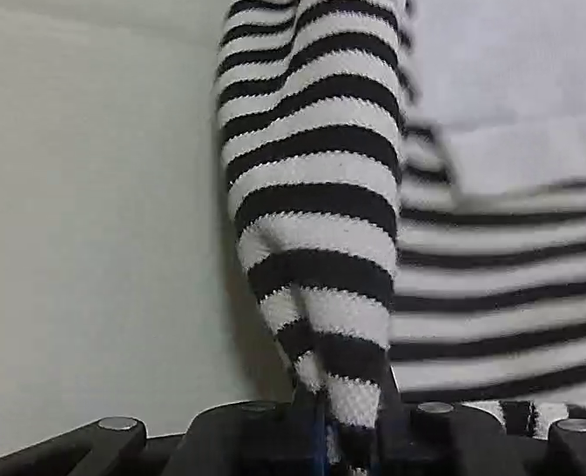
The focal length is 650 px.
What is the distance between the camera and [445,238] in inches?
8.71

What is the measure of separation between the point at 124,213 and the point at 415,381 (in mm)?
116

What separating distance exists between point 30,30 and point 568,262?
23.4 centimetres

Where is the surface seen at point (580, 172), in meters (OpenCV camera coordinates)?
(0.113, -0.026, 0.237)

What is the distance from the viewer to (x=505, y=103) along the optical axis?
0.25 meters

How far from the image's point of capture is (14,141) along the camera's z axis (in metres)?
0.23

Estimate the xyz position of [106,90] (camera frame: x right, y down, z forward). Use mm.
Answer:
(-74, -57, 243)

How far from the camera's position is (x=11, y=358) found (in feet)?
0.67

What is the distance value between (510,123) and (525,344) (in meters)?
0.09

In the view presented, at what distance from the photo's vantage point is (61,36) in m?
0.25

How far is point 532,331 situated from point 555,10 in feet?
0.51

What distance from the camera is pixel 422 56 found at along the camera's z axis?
25.0 centimetres

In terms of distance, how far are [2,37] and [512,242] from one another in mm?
220

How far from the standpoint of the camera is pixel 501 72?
252 mm

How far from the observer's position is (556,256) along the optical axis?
0.22 m

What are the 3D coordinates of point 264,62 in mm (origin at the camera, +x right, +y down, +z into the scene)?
(-10, -60, 216)

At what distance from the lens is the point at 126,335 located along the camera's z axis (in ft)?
0.70
